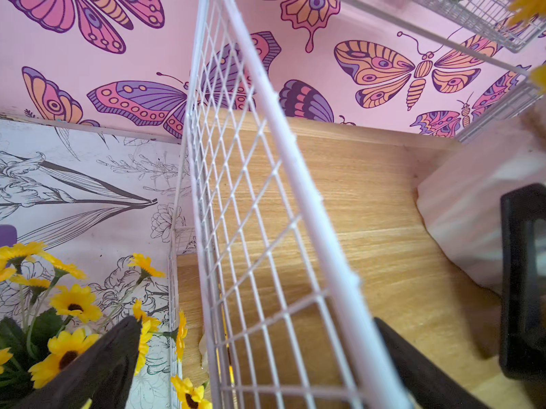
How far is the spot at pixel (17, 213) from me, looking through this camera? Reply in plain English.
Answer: I'd estimate 27.6 cm.
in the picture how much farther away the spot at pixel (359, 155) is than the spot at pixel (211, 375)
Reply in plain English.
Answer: by 9.7 cm
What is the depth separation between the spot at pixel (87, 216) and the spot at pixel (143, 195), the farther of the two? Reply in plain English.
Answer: Something like 5.0 cm.
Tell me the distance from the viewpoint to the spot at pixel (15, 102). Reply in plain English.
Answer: Looks like 34.3 cm.
